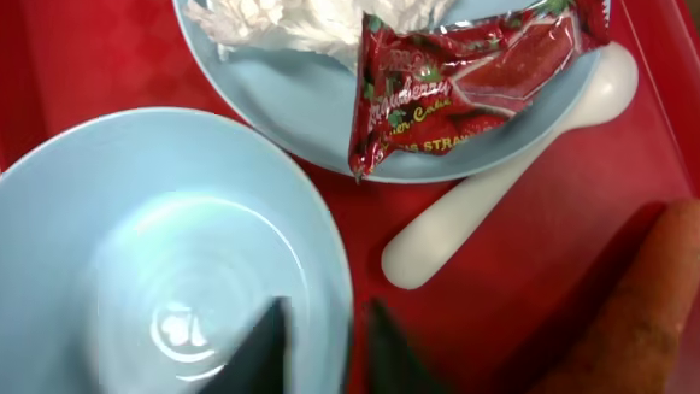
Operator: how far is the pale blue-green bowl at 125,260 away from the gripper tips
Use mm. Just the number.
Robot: 89
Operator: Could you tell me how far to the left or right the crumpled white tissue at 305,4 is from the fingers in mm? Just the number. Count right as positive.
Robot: -9
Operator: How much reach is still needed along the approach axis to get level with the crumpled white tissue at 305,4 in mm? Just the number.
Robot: 100
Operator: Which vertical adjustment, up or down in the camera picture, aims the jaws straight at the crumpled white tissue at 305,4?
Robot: up
